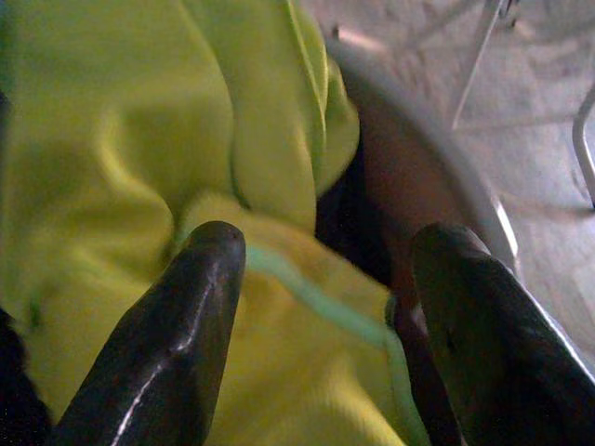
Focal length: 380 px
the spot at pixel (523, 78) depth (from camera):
97.4 cm
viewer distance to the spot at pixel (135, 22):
14.7 cm
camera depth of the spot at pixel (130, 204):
14.7 cm
